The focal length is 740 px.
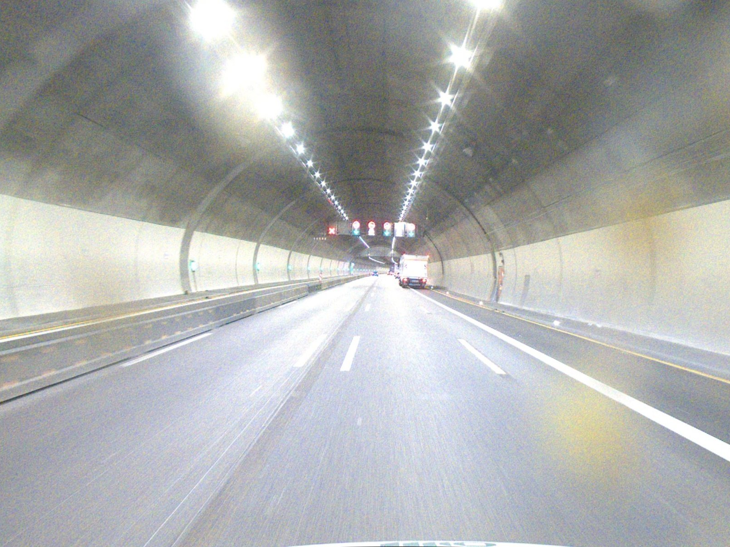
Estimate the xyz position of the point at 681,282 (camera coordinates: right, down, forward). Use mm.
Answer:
(7609, 209, 17381)

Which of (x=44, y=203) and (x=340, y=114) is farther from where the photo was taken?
(x=340, y=114)

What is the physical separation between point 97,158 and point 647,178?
1569cm

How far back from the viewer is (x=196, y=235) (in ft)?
124

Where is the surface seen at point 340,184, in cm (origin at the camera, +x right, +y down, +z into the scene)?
(-189, -664, 5795)

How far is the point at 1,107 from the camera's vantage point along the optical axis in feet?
54.1

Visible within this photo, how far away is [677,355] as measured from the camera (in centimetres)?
1383

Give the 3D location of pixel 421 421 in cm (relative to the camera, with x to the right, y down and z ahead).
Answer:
(59, 146, 758)

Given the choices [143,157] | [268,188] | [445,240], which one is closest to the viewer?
[143,157]

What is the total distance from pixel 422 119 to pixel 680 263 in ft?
51.4

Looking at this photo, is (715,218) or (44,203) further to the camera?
(44,203)

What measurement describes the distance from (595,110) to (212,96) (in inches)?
507

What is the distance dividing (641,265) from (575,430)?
14.1 metres

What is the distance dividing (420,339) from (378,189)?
46.5 m

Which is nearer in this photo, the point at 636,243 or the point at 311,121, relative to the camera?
the point at 636,243

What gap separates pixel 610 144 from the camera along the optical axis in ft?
62.0

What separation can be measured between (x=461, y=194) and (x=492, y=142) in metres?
15.4

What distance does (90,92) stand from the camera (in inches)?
752

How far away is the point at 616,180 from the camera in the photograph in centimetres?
2016

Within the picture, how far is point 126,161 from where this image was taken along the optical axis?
24425 mm

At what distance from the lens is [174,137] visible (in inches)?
1032

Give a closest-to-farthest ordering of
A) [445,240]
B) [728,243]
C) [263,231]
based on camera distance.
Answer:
[728,243] < [263,231] < [445,240]

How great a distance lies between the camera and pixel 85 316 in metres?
21.0
